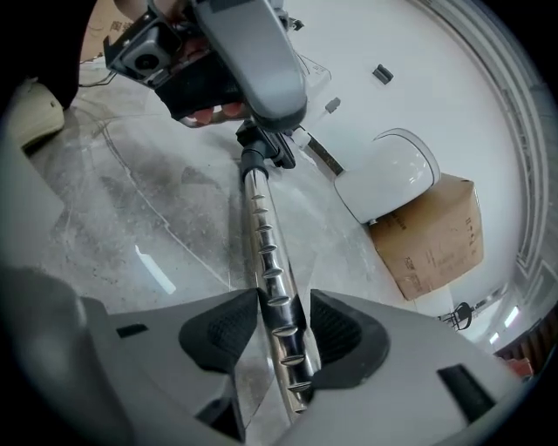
Need depth of the surface at (202, 216) from the camera. Answer in inches. A rough figure will do. Reply in plain English.
=> In this image, the depth of the surface at (202, 216) is roughly 5 inches.
Give a pixel on the ridged tube, and its distance along the optical axis in inches.
=> (272, 280), 4 inches
How far away does the surface at (380, 118) sit from the point where this was shot (inches)? A rough figure will do. Reply in plain English.
=> Measured from the camera, the surface at (380, 118) is 34 inches away.
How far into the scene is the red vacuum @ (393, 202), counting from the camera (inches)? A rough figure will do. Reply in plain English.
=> I'd need a view that shows the red vacuum, and this one doesn't.
